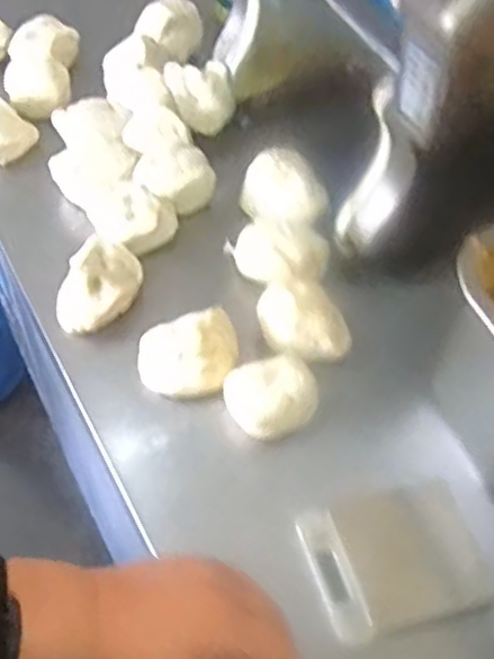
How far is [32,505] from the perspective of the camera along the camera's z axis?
131.9 cm

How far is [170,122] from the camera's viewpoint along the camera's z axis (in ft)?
2.418

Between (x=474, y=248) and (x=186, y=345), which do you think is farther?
(x=186, y=345)

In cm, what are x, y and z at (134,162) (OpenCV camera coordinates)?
(-11.0, -15.6, 71.4)

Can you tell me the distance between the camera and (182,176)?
27.36 inches

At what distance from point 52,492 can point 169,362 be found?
832mm

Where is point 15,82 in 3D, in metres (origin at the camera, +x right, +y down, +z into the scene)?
(-0.249, -0.258, 0.791)

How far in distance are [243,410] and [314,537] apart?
0.117 m

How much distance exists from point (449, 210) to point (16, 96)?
459 millimetres

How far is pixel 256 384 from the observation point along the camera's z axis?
58.4 cm

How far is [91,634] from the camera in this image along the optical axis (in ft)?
1.119

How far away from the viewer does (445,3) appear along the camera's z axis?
0.485 m

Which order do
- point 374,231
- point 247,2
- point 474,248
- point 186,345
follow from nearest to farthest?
point 474,248 < point 186,345 < point 374,231 < point 247,2

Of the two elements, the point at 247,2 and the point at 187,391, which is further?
the point at 247,2

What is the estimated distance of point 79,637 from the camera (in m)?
0.340

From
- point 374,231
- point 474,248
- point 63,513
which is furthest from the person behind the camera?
point 63,513

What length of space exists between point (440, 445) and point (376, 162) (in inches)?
9.59

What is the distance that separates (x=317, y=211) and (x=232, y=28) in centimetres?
20.5

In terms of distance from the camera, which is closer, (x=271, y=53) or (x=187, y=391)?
(x=187, y=391)

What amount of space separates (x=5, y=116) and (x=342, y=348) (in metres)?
0.407

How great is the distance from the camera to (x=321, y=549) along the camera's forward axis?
0.544 metres

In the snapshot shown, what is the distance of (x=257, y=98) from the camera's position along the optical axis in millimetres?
819

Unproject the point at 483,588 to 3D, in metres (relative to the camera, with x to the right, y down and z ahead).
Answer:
(0.179, 0.197, 0.538)
